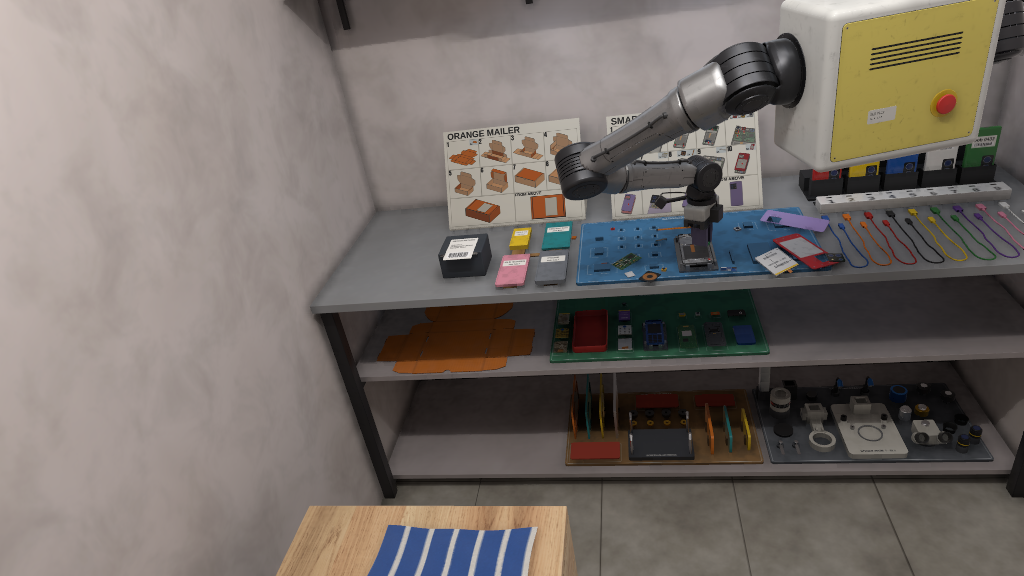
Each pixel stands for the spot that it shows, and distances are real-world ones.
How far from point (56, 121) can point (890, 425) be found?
221.1cm

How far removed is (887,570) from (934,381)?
0.75 m

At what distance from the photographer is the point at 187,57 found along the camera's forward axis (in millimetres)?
1367

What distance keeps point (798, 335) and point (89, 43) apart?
5.765 feet

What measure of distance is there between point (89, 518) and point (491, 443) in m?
1.35

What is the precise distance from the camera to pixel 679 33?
1.89 metres

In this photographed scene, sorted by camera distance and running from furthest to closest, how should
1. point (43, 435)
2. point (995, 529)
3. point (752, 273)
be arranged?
point (995, 529)
point (752, 273)
point (43, 435)

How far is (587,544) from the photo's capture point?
194.4 cm

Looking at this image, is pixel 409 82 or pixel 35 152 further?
pixel 409 82

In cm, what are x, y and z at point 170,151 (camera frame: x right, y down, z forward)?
(-66.2, -26.5, 129.9)

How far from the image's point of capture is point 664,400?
7.508 feet

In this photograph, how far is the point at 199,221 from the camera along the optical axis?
1373 millimetres

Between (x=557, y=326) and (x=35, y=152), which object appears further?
(x=557, y=326)

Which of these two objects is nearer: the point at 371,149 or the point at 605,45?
the point at 605,45

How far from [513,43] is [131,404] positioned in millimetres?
1384

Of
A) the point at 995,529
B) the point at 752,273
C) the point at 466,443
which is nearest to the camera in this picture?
the point at 752,273

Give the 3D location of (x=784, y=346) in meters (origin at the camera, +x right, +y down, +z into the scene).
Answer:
(0.743, 0.159, 1.826)

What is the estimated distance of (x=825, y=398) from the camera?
7.209 ft

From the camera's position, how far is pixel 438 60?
2.01m

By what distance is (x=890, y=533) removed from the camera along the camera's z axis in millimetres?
1829

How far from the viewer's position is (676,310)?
6.680 feet

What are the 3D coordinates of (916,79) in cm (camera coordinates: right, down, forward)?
(67.6, -34.9, 112.0)

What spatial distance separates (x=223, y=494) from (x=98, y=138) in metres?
0.74
